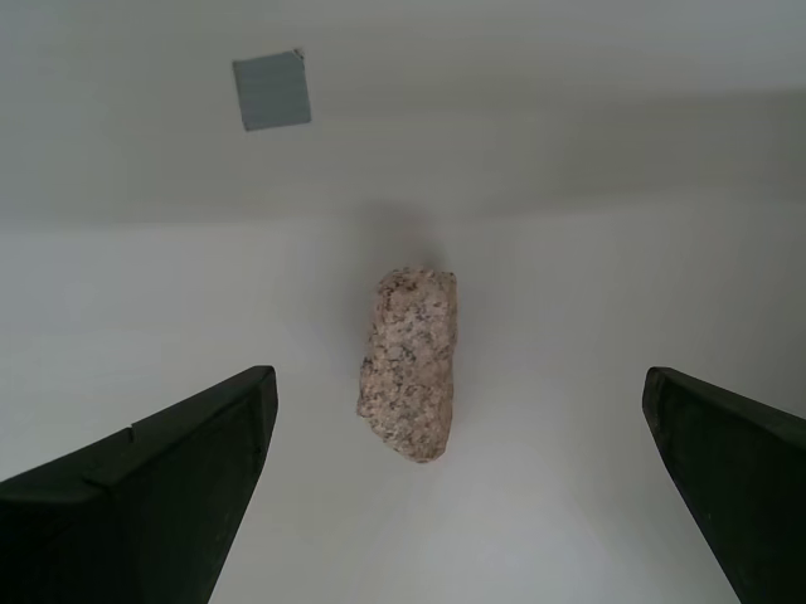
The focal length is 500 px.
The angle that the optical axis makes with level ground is 82°.
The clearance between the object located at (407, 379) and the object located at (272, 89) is 5.9cm.
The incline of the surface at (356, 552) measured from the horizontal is 0°.
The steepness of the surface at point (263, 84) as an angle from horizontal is 0°.
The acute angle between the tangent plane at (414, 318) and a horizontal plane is 27°.
